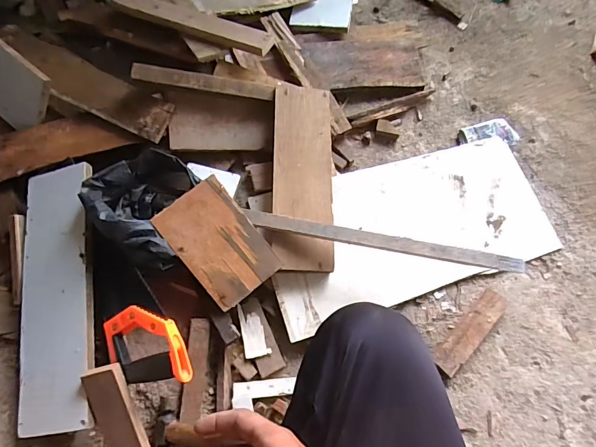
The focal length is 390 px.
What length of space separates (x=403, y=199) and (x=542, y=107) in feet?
1.32

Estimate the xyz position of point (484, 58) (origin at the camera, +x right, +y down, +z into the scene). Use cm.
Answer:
(44.2, -39.1, 92.6)

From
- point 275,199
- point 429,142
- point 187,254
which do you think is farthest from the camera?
point 429,142

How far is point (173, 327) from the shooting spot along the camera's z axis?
1.807ft

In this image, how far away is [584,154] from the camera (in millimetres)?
824

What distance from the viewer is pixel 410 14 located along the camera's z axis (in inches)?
38.06

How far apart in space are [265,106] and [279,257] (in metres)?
0.29

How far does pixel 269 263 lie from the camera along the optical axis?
0.64 metres

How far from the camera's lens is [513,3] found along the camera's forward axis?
992 mm

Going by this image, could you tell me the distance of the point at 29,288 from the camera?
2.043 feet

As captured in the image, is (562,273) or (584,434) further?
(562,273)

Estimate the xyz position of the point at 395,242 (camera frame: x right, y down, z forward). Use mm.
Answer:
(157, 30, 628)

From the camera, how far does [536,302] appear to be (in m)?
0.71

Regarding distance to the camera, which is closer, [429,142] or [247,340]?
[247,340]

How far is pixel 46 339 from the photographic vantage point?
59.2 cm

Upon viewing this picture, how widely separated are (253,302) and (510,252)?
49.1 centimetres

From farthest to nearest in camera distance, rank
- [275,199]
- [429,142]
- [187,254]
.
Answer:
[429,142] → [275,199] → [187,254]

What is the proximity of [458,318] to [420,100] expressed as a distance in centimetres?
46.9

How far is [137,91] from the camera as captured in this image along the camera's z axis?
0.72m

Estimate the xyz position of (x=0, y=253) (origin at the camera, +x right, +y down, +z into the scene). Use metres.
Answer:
(-0.512, 0.052, 0.675)

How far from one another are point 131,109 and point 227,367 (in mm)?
488

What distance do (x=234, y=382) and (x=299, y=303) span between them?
0.538 feet
